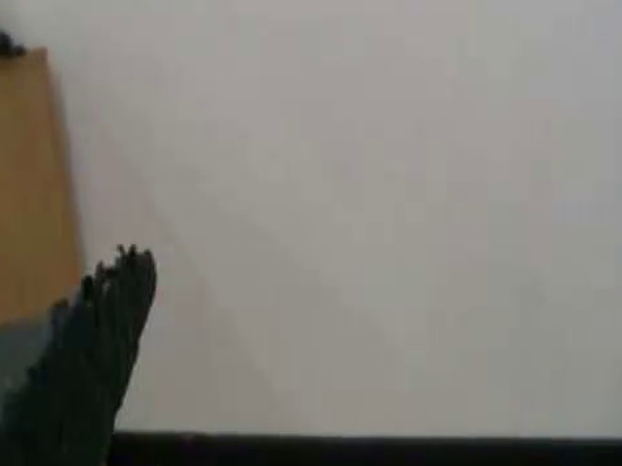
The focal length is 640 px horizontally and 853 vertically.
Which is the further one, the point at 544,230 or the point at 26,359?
the point at 544,230

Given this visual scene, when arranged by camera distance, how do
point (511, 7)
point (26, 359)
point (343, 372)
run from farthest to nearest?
point (343, 372) → point (511, 7) → point (26, 359)

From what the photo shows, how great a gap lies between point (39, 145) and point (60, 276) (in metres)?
0.120

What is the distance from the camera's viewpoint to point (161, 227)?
82.9cm

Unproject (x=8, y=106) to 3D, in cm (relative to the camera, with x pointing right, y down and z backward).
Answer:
(-32.7, -10.2, -72.6)

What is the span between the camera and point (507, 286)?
0.753m

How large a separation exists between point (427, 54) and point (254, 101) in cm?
20.9

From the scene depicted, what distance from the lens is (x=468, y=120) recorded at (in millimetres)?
726

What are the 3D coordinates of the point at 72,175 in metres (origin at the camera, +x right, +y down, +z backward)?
(-0.301, -0.054, -0.839)

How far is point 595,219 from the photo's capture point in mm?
717

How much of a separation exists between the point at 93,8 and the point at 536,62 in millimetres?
521

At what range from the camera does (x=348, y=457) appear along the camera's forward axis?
831 millimetres

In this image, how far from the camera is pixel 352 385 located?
0.819 meters

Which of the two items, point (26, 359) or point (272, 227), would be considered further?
point (272, 227)

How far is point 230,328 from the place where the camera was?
838mm

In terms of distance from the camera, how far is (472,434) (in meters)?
0.799

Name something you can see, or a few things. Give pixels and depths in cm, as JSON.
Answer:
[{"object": "wall", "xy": [414, 133], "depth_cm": 74.2}]

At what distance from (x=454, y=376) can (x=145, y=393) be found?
41.7 centimetres
